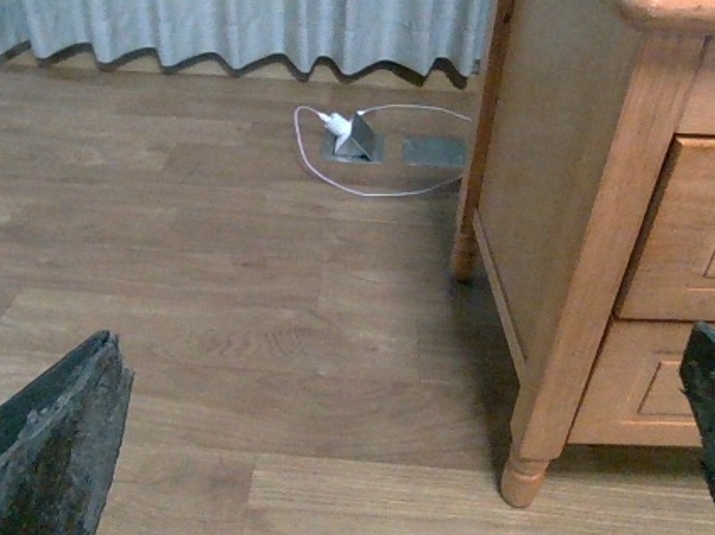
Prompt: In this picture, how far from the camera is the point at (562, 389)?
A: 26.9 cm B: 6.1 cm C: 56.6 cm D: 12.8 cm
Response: C

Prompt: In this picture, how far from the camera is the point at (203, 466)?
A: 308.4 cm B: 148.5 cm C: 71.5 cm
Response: C

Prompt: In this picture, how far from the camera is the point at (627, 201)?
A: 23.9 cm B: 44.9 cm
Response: B

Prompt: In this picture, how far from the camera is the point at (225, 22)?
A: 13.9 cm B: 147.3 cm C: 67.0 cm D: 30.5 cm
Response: B

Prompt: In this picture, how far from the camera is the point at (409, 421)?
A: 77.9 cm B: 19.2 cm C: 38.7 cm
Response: A

